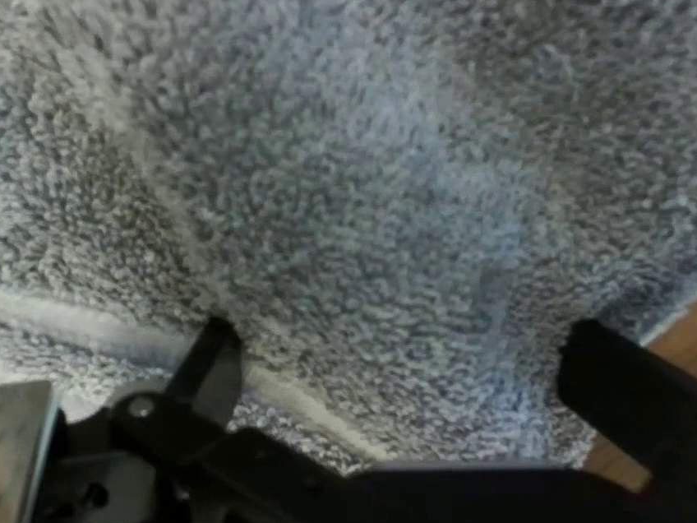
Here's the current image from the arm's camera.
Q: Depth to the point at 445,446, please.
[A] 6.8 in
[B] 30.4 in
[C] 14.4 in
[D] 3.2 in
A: A
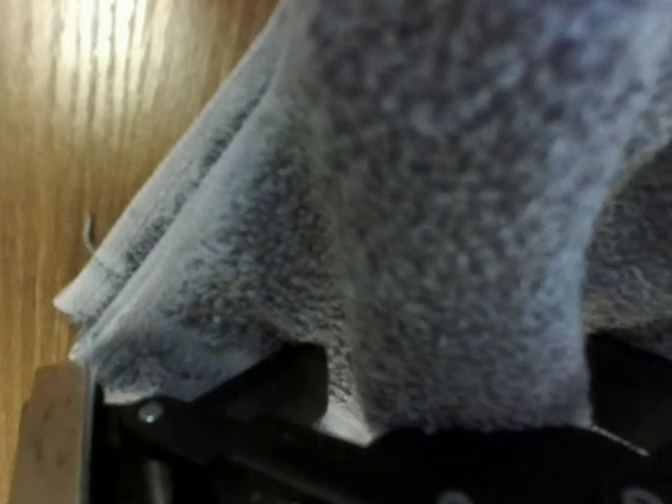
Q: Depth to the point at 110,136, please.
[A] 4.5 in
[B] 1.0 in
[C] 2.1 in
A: A
